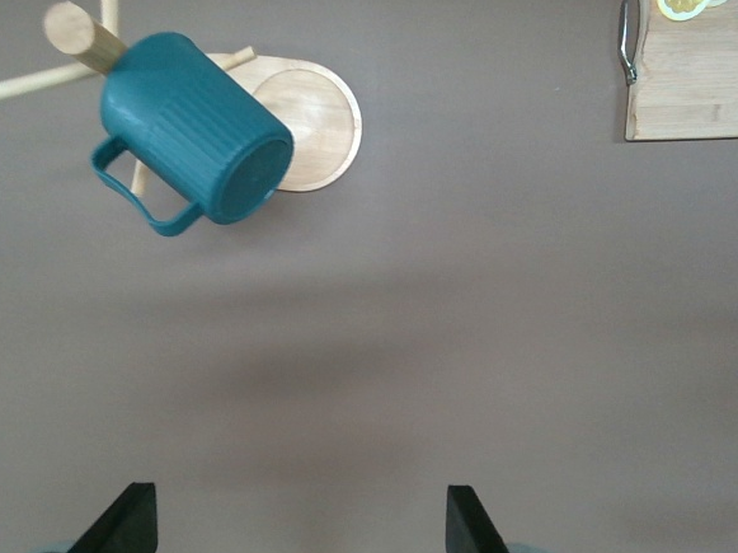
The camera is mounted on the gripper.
gripper lateral delta to the cup: Left: 0.086 m
depth at the cup: 0.289 m
Wrist image vertical direction from the gripper's centerline for the cup: Up
